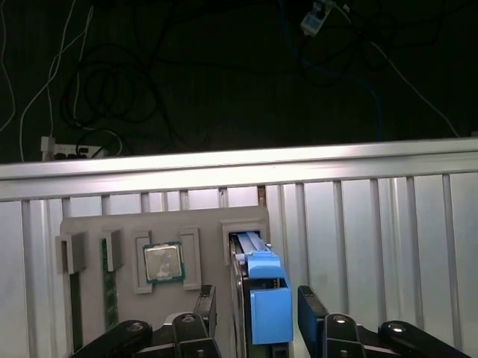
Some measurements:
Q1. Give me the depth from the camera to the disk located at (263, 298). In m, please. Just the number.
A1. 0.144

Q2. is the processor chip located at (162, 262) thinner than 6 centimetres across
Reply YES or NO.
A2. YES

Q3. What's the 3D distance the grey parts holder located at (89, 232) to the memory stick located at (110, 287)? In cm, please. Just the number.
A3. 5.7

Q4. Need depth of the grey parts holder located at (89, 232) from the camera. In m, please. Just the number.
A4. 0.287

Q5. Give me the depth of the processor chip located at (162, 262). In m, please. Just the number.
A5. 0.278

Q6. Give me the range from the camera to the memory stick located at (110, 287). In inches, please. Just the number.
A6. 10.7

